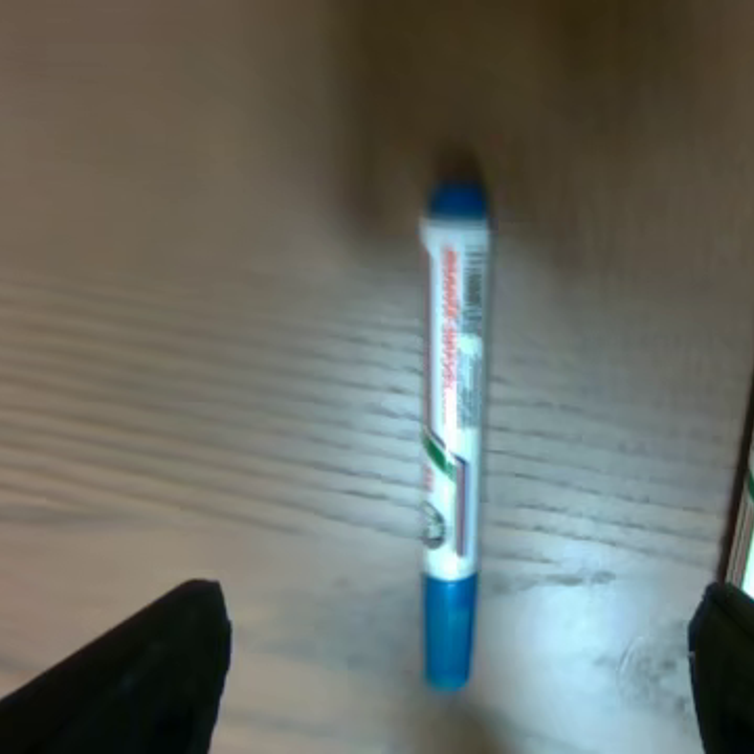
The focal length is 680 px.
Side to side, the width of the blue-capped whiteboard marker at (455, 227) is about 0.014 m.
